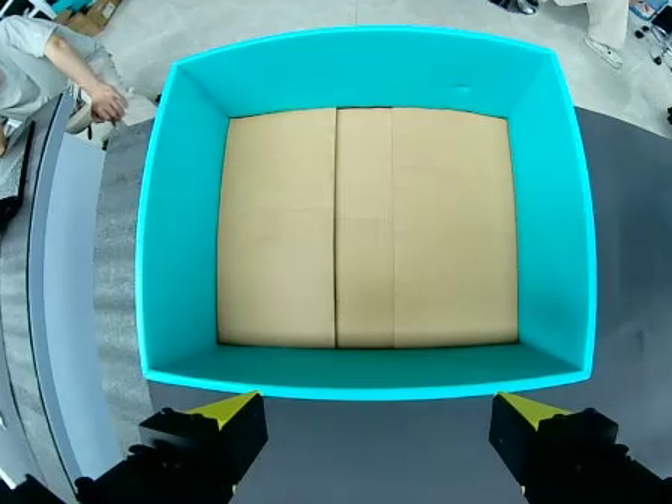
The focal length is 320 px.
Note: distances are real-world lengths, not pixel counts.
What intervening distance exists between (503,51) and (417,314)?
0.28m

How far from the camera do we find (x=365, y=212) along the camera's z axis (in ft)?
1.14

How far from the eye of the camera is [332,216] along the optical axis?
1.141 ft

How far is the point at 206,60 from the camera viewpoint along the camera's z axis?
0.835 feet

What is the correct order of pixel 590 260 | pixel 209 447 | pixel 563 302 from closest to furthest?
pixel 209 447 < pixel 590 260 < pixel 563 302

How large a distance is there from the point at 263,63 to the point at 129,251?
0.32 metres

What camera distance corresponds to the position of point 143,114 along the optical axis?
100.5cm

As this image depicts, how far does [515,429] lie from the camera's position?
0.07 metres

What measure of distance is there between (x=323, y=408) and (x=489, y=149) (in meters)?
0.37

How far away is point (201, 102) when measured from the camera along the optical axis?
30.9cm

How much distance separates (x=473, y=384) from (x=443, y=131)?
0.932 ft

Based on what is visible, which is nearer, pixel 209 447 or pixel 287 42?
pixel 209 447

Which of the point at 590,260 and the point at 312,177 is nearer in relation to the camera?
the point at 590,260

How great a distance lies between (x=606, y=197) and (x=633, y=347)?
8.72 inches

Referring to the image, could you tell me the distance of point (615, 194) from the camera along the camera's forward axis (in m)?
0.31

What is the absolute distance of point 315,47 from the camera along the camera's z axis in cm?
24.9

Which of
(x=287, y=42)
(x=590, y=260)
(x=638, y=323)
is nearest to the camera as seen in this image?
(x=590, y=260)

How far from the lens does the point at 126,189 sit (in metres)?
0.41

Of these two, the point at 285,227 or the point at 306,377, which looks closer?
the point at 306,377

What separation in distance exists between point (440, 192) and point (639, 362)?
1.293 ft

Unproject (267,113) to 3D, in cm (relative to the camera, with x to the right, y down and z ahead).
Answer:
(-9.1, -17.7, 37.3)

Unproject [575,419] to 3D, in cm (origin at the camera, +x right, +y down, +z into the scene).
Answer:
(6.3, 4.4, 5.8)

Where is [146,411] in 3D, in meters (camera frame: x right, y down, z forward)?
(-0.295, 0.227, 0.369)
